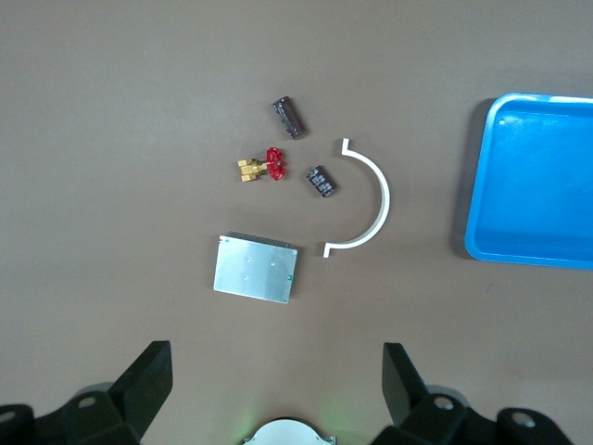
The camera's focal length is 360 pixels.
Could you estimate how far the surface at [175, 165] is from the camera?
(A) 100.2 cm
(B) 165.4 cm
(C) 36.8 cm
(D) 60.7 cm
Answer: D
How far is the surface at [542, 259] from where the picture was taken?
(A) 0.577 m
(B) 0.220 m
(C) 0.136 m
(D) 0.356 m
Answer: A
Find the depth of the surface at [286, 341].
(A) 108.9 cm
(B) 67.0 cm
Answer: B
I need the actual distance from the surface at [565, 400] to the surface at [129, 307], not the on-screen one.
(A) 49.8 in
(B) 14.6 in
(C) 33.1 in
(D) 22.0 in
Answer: C
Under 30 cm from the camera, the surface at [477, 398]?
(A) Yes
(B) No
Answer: B
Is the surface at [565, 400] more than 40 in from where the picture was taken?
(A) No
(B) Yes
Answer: A
